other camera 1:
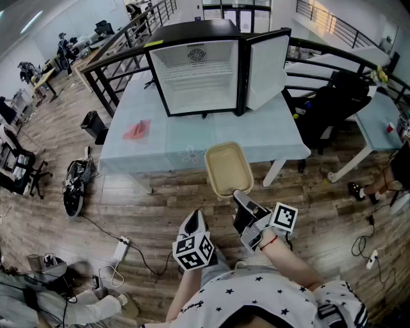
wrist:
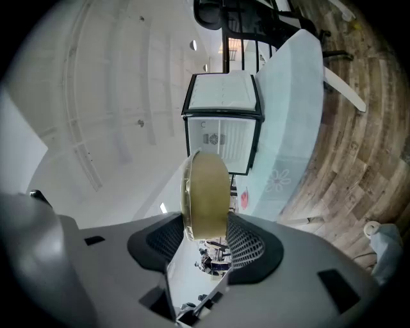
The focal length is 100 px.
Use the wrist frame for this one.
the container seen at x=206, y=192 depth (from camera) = 9.4 centimeters
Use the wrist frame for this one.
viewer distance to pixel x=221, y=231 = 10.6 centimeters
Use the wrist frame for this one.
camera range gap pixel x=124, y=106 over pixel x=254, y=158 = 100.0 centimeters
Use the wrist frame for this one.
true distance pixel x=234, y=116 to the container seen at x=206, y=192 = 49.7 centimeters
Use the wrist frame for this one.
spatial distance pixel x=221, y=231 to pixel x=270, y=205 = 53.3 centimeters
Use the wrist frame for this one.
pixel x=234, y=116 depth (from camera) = 47.5 centimeters
